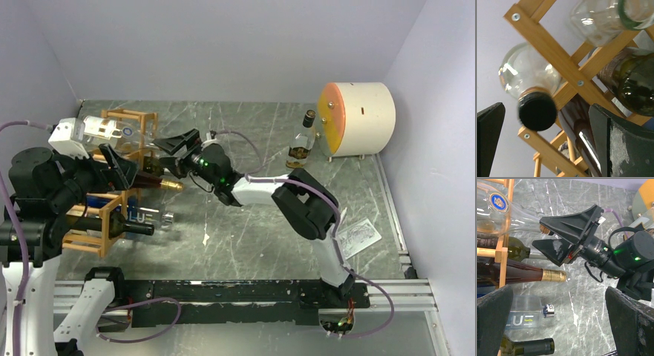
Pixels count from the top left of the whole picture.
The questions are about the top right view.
Operator: In image terms, is the dark green bottle at (648, 85) left of the end effector? (Y/N)
Robot: N
Operator: Forward gap along the gripper's axis between gripper tips and the dark green bottle at (648, 85)? No need to be exact.
Robot: 2 cm
